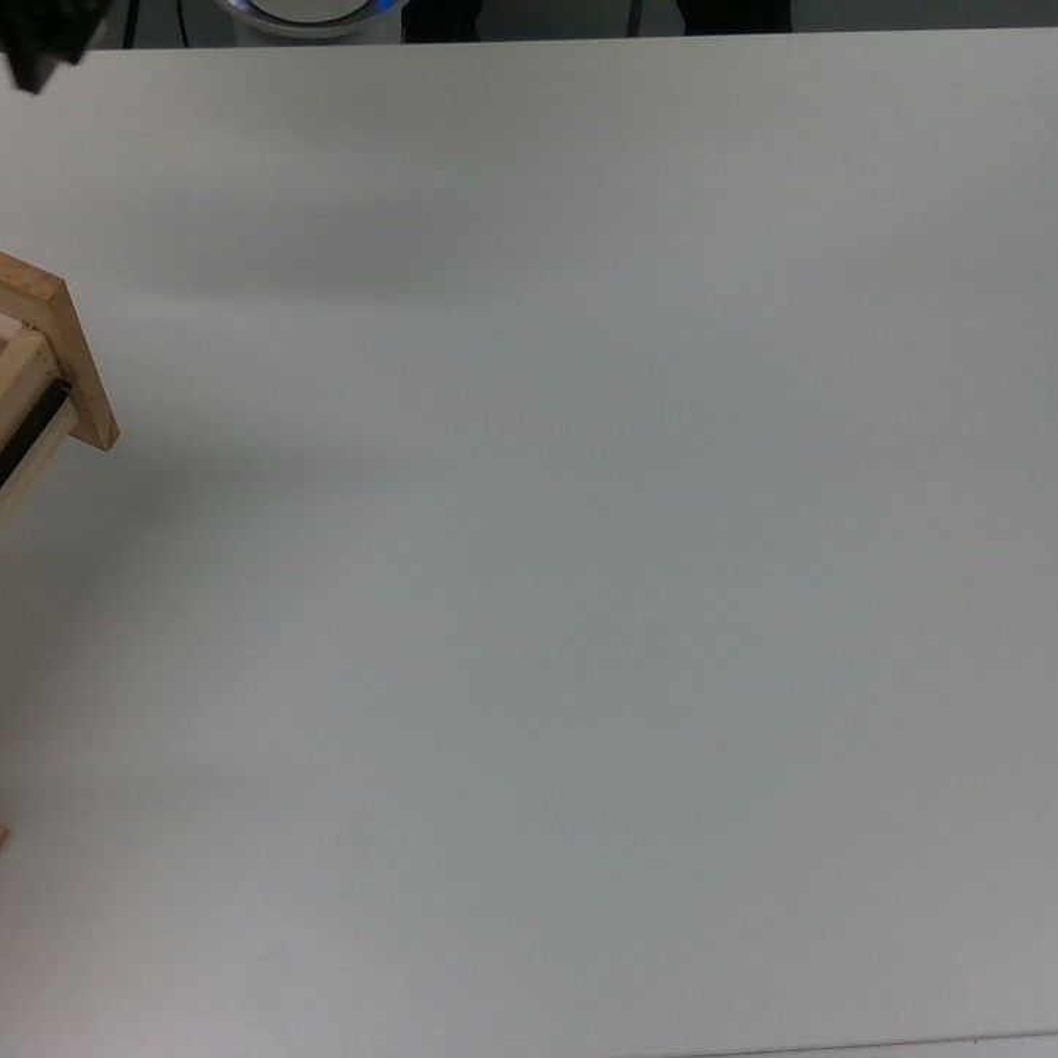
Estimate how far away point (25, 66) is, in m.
0.677
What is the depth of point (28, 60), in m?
0.678
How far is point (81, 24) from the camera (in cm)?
61.6
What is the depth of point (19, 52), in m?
0.668
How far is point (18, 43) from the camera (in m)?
0.663
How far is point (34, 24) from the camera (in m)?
0.627
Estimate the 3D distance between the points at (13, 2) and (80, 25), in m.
0.032
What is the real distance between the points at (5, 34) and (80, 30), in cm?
5.7
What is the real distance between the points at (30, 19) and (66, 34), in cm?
1.8
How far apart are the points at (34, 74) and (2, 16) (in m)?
0.046
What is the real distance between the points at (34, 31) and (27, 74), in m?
0.047
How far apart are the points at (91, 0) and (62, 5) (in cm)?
5.7
